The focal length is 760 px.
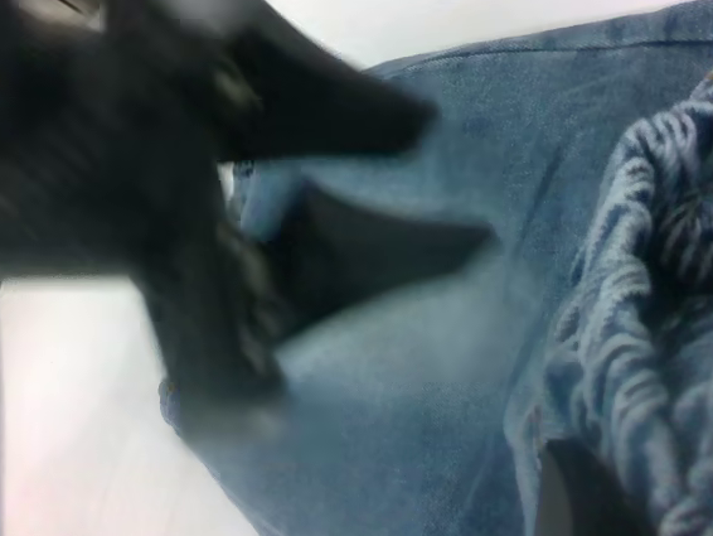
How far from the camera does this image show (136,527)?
48.1cm

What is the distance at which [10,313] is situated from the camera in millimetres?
751

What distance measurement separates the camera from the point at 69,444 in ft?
1.904

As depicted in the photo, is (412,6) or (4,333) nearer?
(412,6)

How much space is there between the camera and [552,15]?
0.382m

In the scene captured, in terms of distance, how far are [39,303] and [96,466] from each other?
22.3cm

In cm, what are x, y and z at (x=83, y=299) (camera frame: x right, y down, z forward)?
(-22.6, 2.6, 63.2)

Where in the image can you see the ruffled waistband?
(669, 269)

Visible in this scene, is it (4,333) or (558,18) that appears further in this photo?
(4,333)

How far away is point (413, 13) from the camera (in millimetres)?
464

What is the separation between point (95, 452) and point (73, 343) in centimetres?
11.3

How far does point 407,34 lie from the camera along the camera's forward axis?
46.1cm

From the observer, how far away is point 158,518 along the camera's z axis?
18.41 inches

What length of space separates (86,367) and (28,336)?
140 millimetres

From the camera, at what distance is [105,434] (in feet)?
1.786

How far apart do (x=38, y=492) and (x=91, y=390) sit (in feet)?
0.325

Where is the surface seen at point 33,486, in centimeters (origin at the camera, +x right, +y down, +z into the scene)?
(-26.0, 17.6, 61.0)
